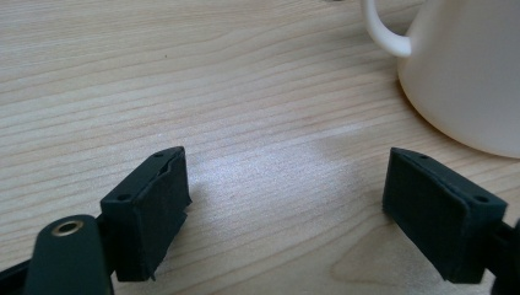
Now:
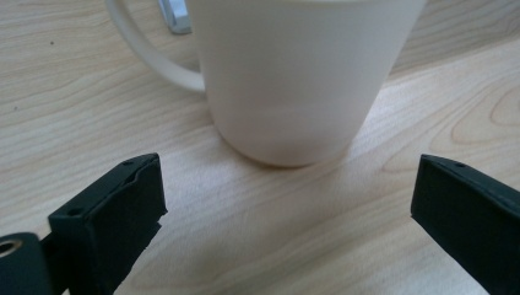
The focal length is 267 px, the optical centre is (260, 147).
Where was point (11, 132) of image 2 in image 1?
[164, 80]
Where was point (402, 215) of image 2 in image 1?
out of view
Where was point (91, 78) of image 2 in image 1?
[242, 34]
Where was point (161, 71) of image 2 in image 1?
[369, 24]
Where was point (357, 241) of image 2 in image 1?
out of view
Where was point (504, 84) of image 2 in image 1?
out of view
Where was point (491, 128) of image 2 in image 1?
out of view
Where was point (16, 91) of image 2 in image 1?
[163, 39]
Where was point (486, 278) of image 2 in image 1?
on the gripper
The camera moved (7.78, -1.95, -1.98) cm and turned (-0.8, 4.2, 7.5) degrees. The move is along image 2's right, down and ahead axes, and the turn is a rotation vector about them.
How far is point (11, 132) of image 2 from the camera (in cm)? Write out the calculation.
In image 1: (164, 80)
Lens distortion: small
Corrected for the turn = (164, 80) rotated by (0.8, -4.2, -7.5) degrees = (132, 89)
Parallax in x = 132 − 11 = 121 px
Pixels from centre = 132 − 260 = -128 px
Depth = (focal length × move right − pixels from centre × move ahead) ÷ parallax = (267 × 7.78 − (-128) × (-1.98)) ÷ 121 = (2077.26 − 253.44) ÷ 121 = 1823.82 ÷ 121 = 15.1 cm
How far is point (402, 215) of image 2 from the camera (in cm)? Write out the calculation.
In image 1: out of view, so can't triangulate
Estimated depth ≈ 12.7 cm
